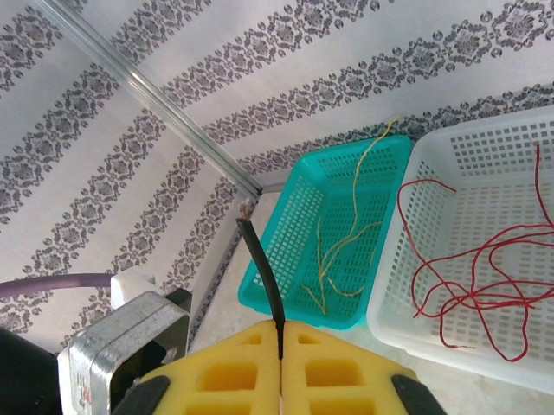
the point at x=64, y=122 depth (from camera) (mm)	684
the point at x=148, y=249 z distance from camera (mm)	801
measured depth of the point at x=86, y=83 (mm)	714
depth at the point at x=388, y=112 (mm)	622
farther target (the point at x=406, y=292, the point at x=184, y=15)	point at x=184, y=15
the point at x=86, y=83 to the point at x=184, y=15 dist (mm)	276
